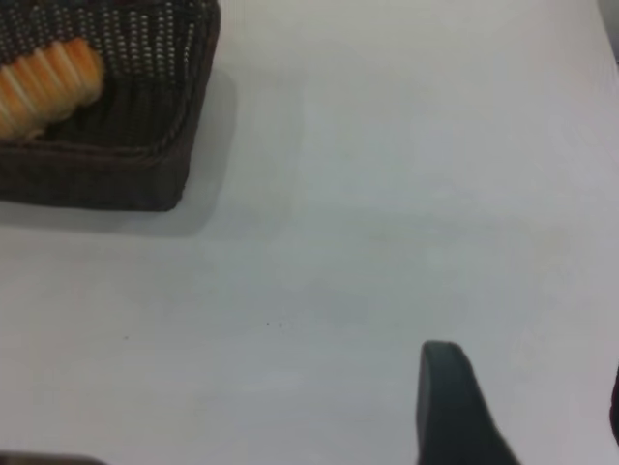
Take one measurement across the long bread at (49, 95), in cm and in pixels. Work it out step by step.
True size ≈ 5.9 cm
Edge pixels: (28, 54), (61, 119)
Size in pixels = sqrt((61 - 28)^2 + (119 - 54)^2) = 73 px
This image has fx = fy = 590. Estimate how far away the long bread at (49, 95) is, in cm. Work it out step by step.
Distance from the camera = focal length * true size / size in pixels = 590 * 5.9 / 73 = 47.7 cm
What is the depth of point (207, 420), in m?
0.417
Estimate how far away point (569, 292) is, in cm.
47.1
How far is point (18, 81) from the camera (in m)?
0.480
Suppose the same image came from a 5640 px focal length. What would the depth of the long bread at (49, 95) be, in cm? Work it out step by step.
Distance from the camera = focal length * true size / size in pixels = 5640 * 5.9 / 73 = 455.8 cm
